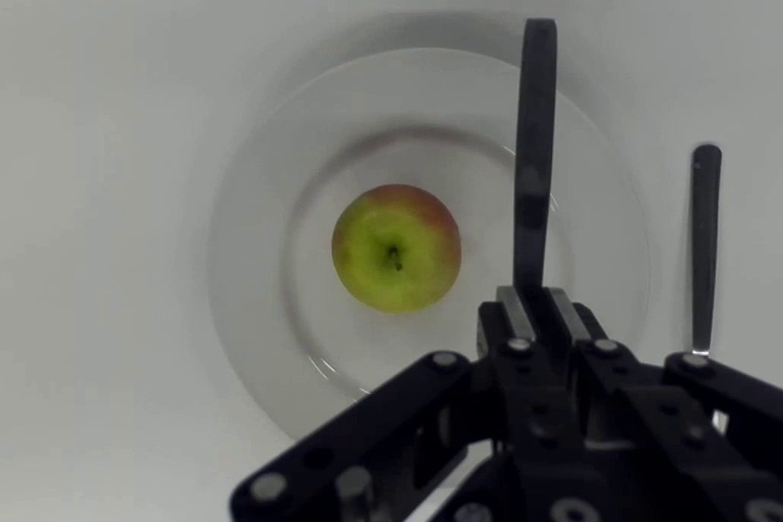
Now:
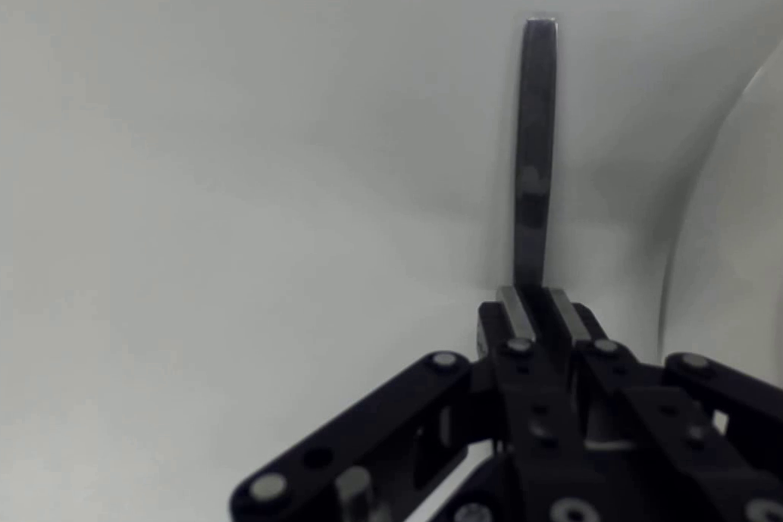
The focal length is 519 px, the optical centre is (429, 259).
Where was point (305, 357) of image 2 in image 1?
[81, 321]
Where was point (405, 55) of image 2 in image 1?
[110, 166]
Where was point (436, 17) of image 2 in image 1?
[122, 147]
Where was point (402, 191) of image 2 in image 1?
[117, 232]
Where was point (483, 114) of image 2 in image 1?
[150, 191]
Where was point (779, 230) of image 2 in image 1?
[273, 238]
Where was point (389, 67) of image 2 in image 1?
[103, 172]
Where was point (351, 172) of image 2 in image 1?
[92, 224]
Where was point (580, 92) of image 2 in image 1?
[194, 177]
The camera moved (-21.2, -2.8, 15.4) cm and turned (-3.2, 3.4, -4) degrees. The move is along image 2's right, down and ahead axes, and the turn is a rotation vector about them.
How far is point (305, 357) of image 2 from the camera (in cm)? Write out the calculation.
Same point in image 1: (81, 321)
Lens distortion: small
Corrected for the turn = (81, 321) rotated by (3.2, -3.4, 4) degrees = (33, 267)
Disparity in x = 33 - 305 = -272 px
Pixels from centre = 33 - 429 = -396 px
Depth = (focal length · move right - pixels from centre · move ahead) / disparity = (519 · (-21.2) - (-396) · 15.4) / (-272) = (-11002.8 - (-6098.4)) / (-272) = -4904.4 / (-272) = 18.0 cm
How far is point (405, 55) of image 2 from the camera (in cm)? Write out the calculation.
Same point in image 1: (110, 166)
Lens distortion: small
Corrected for the turn = (110, 166) rotated by (3.2, -3.4, 4) degrees = (70, 107)
Disparity in x = 70 - 405 = -335 px
Pixels from centre = 70 - 429 = -359 px
Depth = (focal length · move right - pixels from centre · move ahead) / disparity = (519 · (-21.2) - (-359) · 15.4) / (-335) = (-11002.8 - (-5528.6)) / (-335) = -5474.2 / (-335) = 16.3 cm
